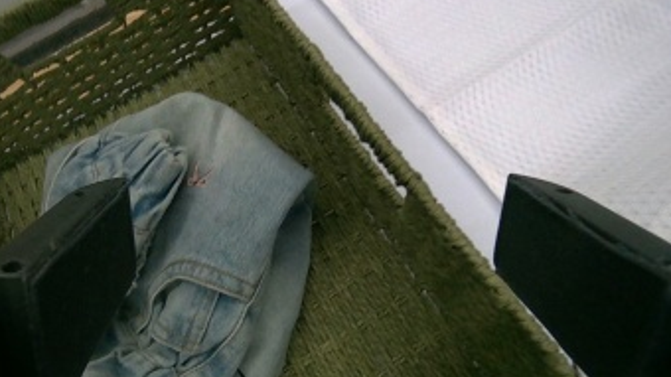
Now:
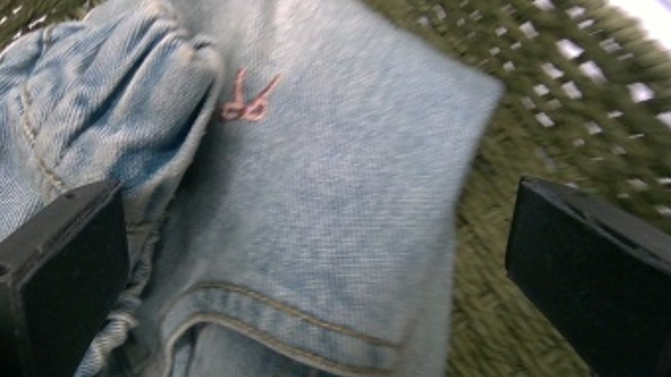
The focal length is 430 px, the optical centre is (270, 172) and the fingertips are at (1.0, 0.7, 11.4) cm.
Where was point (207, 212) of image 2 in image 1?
[176, 230]
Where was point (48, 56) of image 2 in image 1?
[106, 151]
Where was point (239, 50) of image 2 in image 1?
[198, 153]
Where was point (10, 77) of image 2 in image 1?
[84, 160]
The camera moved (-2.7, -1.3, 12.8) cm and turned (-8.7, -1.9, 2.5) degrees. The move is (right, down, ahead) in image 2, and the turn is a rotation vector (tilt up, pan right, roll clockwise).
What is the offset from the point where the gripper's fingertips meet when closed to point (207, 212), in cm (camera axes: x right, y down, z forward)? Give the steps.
In image 1: (176, 230)
Lens distortion: small
Without the rotation = (176, 230) rotated by (8.7, 1.9, -2.5) degrees = (193, 168)
Parallax in y = 168 - 212 = -44 px
Pixels from centre = 168 - 172 = -4 px
Depth = (focal length × move down - pixels from centre × move ahead) / parallax = (430 × (-1.3) - (-4) × 12.8) / (-44) = (-559 - (-51.2)) / (-44) = -507.8 / (-44) = 11.5 cm
Right of the camera = (x - centre x) × depth / focal length = (207 - 270) × 11.5 / 430 = -1.7 cm
Down from the camera = (y - centre y) × depth / focal length = (212 - 172) × 11.5 / 430 = 1.1 cm
From the fingertips = (right, down, depth) - fingertips = (-1.7, 1.1, 11.5) - (1.0, 0.7, 11.4) = (-2.7, 0.4, 0.1) cm
Between the fingers? maybe
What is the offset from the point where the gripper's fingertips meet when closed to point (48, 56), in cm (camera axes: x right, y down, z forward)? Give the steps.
In image 1: (106, 151)
Lens distortion: small
Without the rotation = (106, 151) rotated by (8.7, 1.9, -2.5) degrees = (117, 92)
Parallax in x = 117 - 48 = 69 px
Pixels from centre = 117 - 270 = -153 px
Depth = (focal length × move right - pixels from centre × move ahead) / parallax = (430 × (-2.7) - (-153) × 12.8) / 69 = (-1161 - (-1958.4)) / 69 = 797.4 / 69 = 11.6 cm
Right of the camera = (x - centre x) × depth / focal length = (48 - 270) × 11.6 / 430 = -6.0 cm
Down from the camera = (y - centre y) × depth / focal length = (56 - 172) × 11.6 / 430 = -3.1 cm
From the fingertips = (right, down, depth) - fingertips = (-6.0, -3.1, 11.6) - (1.0, 0.7, 11.4) = (-7.0, -3.8, 0.2) cm
Between the fingers? no
